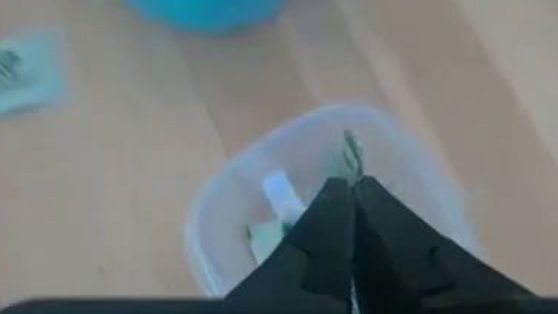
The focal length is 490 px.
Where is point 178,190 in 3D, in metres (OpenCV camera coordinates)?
(-0.044, 0.014, 0.215)

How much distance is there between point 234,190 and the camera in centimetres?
21.6

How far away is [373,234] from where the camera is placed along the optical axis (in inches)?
3.13

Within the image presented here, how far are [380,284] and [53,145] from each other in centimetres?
18.4

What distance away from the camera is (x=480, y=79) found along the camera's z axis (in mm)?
233

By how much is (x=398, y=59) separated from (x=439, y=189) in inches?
2.58

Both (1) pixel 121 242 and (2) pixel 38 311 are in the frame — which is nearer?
(2) pixel 38 311

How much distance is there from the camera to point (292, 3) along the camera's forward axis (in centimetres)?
23.8

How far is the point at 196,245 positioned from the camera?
0.210m

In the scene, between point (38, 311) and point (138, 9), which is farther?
point (138, 9)

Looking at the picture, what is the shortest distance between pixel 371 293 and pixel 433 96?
0.168 m

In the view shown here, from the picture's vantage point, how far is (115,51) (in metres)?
0.228

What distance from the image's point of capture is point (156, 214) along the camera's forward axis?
0.697 feet

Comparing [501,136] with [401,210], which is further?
[501,136]

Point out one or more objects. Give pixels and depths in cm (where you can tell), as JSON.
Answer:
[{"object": "bin", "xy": [418, 169], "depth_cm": 22.2}, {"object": "packet", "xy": [350, 151]}]

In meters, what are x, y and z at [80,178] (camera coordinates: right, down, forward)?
(-0.086, 0.009, 0.214)

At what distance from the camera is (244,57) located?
9.07 inches

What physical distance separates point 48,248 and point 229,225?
0.076 metres
